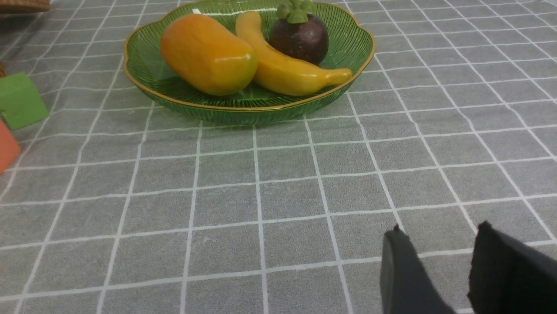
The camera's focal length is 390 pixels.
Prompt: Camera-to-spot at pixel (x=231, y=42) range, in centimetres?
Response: 35.8 centimeters

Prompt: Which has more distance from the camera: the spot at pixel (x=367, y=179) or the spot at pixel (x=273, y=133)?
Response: the spot at pixel (x=273, y=133)

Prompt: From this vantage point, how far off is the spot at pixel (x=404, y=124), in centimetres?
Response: 36.1 centimeters

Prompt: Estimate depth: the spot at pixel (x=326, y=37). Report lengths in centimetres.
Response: 41.2 centimeters

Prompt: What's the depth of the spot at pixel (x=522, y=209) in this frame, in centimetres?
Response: 28.4 centimeters

